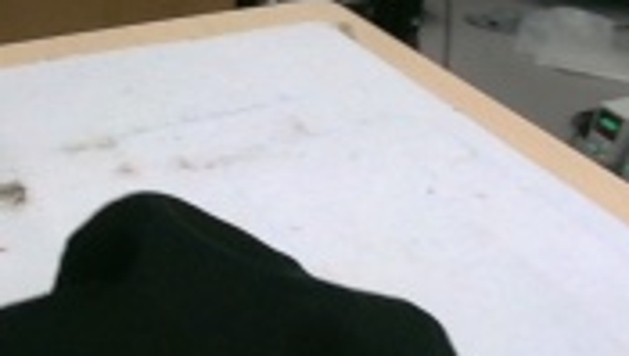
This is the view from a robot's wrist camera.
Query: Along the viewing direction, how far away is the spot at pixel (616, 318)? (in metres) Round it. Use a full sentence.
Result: The spot at pixel (616, 318) has a depth from the camera of 0.43 metres.
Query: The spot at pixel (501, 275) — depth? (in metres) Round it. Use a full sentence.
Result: From the lens, the spot at pixel (501, 275) is about 0.45 metres away.
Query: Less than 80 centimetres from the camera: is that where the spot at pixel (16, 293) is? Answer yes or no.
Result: Yes
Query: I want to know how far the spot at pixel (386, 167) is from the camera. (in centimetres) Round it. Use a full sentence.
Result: The spot at pixel (386, 167) has a depth from the camera of 54 centimetres.
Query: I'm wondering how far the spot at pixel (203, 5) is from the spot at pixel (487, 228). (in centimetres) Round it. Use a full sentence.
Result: The real-world distance between the spot at pixel (487, 228) and the spot at pixel (203, 5) is approximately 183 centimetres.
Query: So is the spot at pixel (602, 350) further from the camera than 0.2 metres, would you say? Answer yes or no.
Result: Yes
